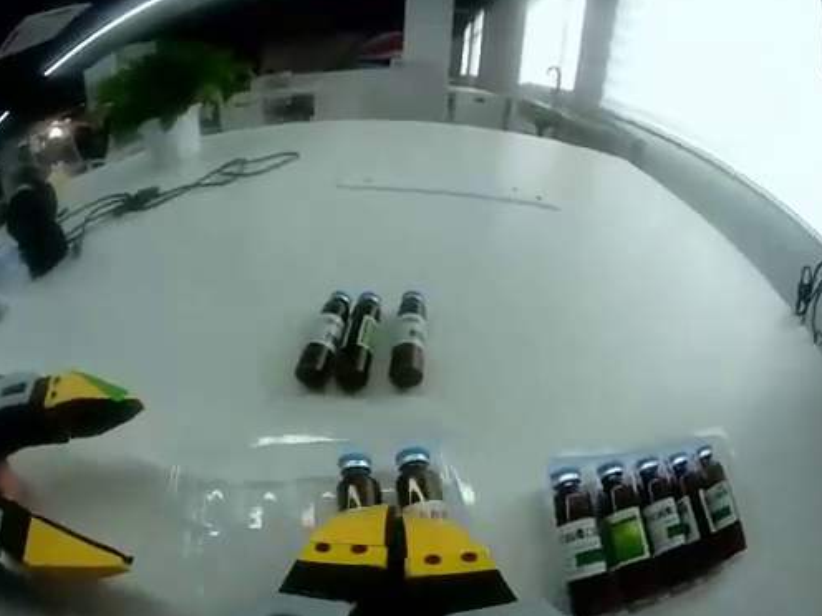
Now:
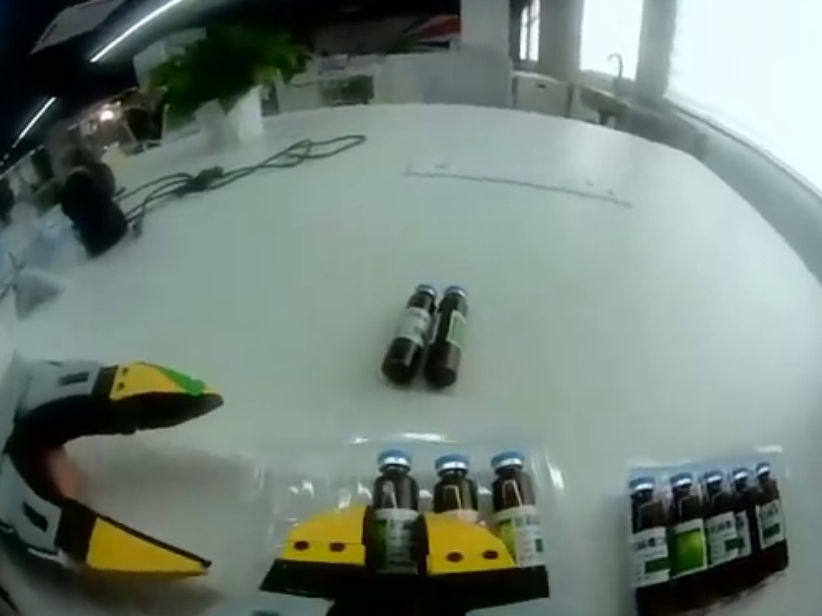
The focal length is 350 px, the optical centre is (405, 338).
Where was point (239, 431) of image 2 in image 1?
[163, 439]
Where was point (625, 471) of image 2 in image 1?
[546, 462]
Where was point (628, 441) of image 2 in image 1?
[550, 433]
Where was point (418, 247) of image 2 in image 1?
[337, 257]
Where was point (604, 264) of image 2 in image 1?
[524, 264]
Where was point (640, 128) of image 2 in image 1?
[577, 137]
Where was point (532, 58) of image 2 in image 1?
[472, 73]
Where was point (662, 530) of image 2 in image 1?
[591, 521]
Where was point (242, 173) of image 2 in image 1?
[177, 192]
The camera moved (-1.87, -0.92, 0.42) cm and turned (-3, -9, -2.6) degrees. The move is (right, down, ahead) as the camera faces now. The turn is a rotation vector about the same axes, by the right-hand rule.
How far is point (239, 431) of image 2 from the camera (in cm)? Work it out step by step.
In image 1: (163, 439)
Lens distortion: too large to triangulate
Depth: about 16.7 cm
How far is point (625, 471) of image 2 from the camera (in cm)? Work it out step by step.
In image 1: (546, 462)
Lens distortion: too large to triangulate
Depth: about 14.1 cm
